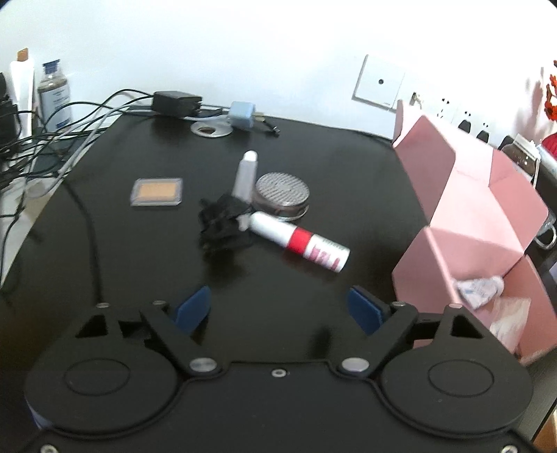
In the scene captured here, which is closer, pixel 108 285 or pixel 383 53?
pixel 108 285

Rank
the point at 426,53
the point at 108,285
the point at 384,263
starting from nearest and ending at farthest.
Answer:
the point at 108,285, the point at 384,263, the point at 426,53

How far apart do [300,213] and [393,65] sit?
0.375m

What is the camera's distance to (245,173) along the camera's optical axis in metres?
0.246

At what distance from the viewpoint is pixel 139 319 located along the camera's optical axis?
7.8cm

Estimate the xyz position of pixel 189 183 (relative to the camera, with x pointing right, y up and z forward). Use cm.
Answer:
(-8.8, 4.2, 24.5)

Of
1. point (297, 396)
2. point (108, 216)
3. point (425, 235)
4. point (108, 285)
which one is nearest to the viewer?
point (297, 396)

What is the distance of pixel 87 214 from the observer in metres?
0.185

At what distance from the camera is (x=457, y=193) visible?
0.225 metres

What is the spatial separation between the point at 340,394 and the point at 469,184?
1.011 ft

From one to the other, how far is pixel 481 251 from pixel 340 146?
0.268 metres

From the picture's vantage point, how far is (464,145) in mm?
258

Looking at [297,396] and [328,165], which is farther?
[328,165]

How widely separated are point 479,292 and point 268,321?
0.654 feet

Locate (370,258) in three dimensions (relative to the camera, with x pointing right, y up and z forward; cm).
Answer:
(8.2, -2.9, 22.3)

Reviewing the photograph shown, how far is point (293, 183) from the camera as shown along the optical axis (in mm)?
254

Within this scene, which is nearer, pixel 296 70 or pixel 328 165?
pixel 328 165

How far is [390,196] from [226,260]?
230 mm

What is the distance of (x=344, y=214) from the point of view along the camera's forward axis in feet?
0.859

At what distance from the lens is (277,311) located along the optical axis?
0.166 metres

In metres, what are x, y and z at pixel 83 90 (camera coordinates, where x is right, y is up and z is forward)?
(-0.370, 0.256, 0.334)

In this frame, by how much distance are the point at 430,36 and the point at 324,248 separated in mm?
488

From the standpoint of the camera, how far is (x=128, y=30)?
0.945 ft
